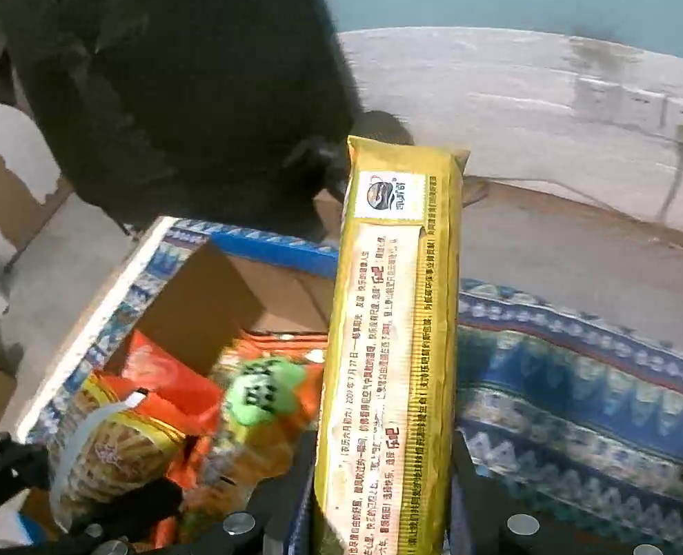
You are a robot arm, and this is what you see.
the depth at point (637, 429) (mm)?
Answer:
236 mm.
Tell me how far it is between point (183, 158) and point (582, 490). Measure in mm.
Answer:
720 mm.
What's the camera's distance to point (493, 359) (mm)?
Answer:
299 mm.
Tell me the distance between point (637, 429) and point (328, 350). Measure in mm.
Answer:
266 mm.
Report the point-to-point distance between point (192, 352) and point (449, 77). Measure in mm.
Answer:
729 mm.
